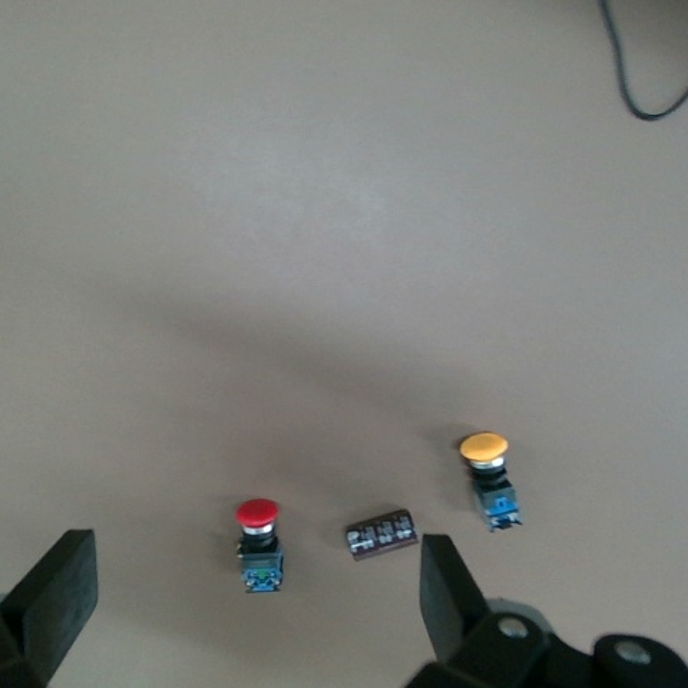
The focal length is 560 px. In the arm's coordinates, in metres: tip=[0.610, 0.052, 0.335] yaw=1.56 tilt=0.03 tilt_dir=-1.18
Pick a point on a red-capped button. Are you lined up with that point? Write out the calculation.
Red-capped button: at (257, 512)
Spot straight below the gripper: (296, 364)
Offset right in the image: about -0.036 m
Offset up in the image: about -0.130 m
Image right, in the arm's axes = (cos(yaw), sin(yaw)) = (cos(1.56), sin(1.56)) = (0.011, 1.000)
Image up, in the arm's axes = (-sin(yaw), cos(yaw)) = (-1.000, 0.011)
Move = offset right * image right + offset up * image up = -0.036 * (0.011, 1.000) + (-0.130) * (-1.000, 0.011) = (0.130, -0.037) m
New position = tip + move = (0.610, 0.052) + (0.130, -0.037) = (0.740, 0.015) m
Length of the move = sqrt(0.130^2 + (-0.037)^2) = 0.135 m
Lined up (within 0.02 m)? 0.135 >= 0.02, so no
